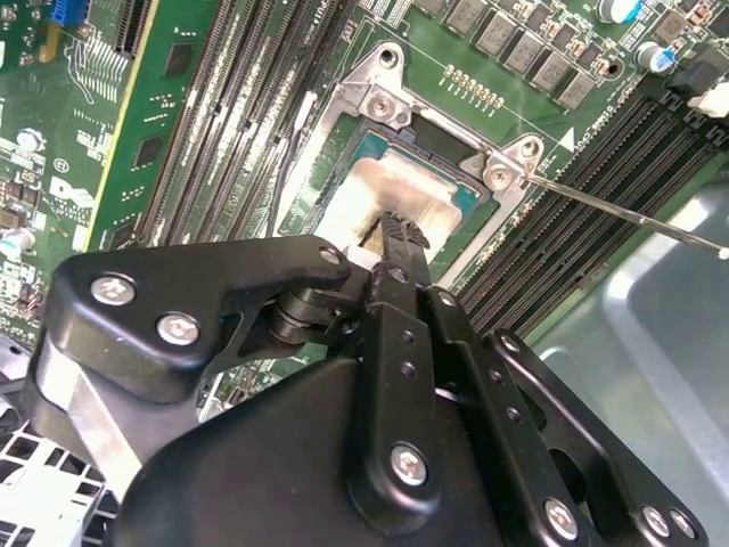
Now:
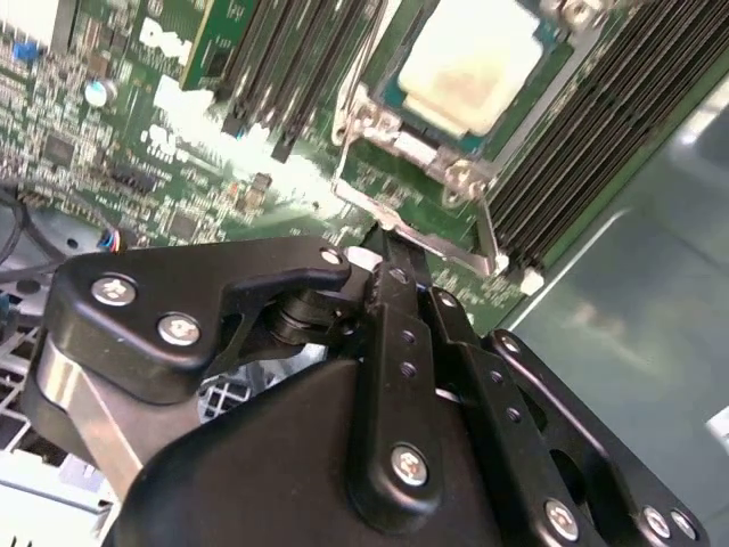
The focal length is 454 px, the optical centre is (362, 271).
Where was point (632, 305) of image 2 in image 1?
hidden
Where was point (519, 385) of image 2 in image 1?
on the gripper
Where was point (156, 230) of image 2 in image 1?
hidden
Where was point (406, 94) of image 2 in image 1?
hidden
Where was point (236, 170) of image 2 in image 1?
hidden
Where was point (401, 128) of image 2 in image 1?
hidden
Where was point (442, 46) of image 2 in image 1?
[357, 210]
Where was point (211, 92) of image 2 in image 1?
hidden
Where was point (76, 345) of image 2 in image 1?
on the gripper
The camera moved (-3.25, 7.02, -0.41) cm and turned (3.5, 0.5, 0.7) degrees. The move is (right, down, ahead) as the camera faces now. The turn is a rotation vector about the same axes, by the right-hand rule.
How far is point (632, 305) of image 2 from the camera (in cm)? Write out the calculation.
In image 1: hidden, so can't triangulate
Depth ≈ 17.0 cm
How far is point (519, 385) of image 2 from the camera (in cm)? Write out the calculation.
In image 1: it moves with the camera, so can't triangulate
Depth ≈ 10.7 cm
